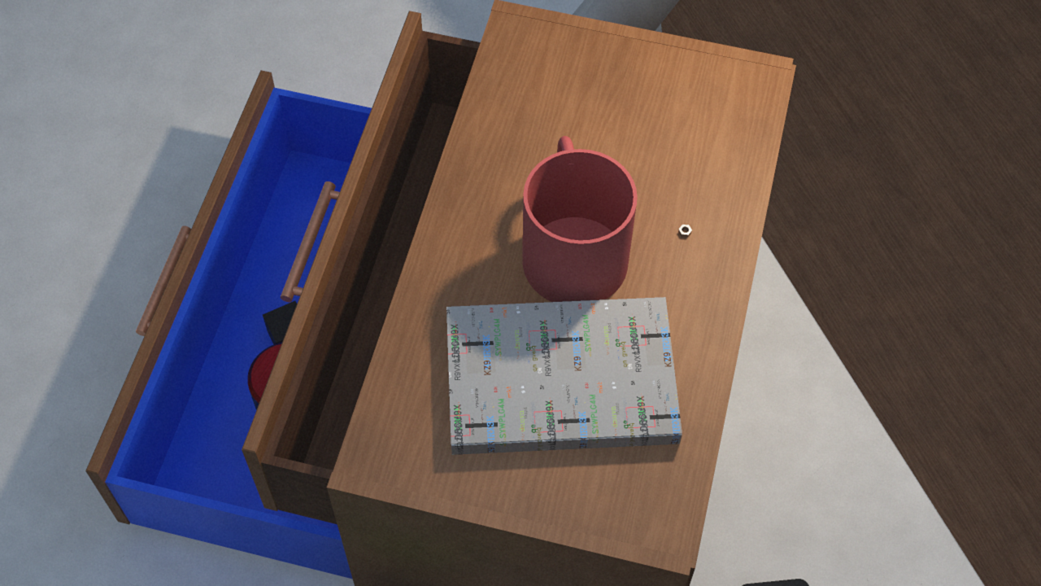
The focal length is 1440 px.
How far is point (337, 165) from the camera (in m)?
1.612
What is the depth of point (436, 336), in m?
1.184
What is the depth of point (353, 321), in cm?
134.6
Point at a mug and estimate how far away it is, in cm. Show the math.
Location: (577, 212)
Opposite edges: (569, 300), (584, 150)
Apparent size = sqrt((584 - 569)^2 + (300 - 150)^2) = 151 px
Physical size ≈ 12.3 cm
Distance = focal length * physical size / apparent size = 1440 * 12.3 / 151 = 117.3 cm
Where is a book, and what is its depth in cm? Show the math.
Location: (561, 376)
Opposite edges: (449, 380), (674, 370)
Apparent size = sqrt((674 - 449)^2 + (380 - 370)^2) = 225 px
Physical size ≈ 17.9 cm
Distance = focal length * physical size / apparent size = 1440 * 17.9 / 225 = 114.6 cm
